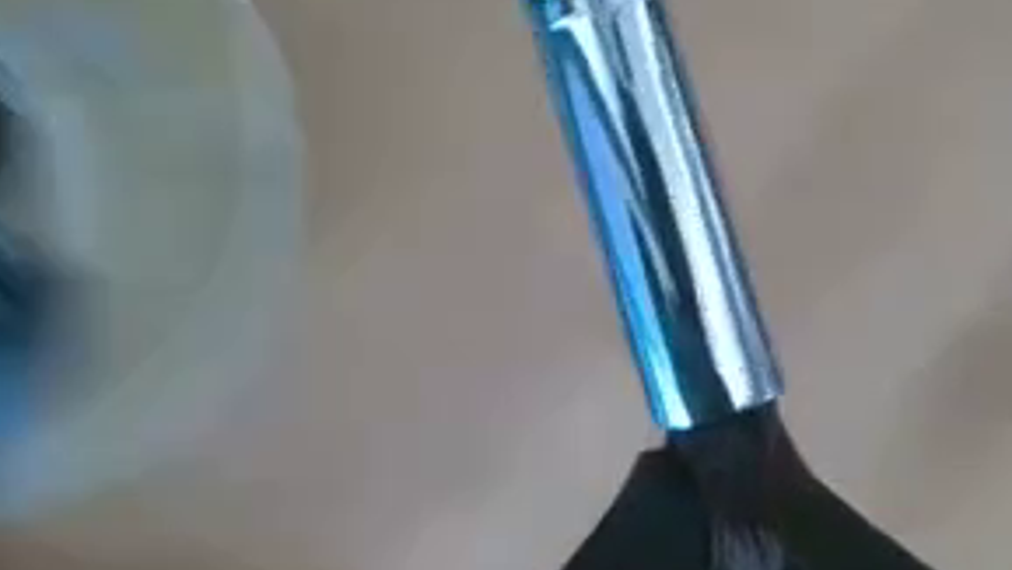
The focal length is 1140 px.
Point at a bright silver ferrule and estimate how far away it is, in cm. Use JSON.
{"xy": [632, 113], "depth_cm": 9.5}
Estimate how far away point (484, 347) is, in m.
0.366
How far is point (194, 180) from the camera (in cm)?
33.2
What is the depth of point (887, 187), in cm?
39.1
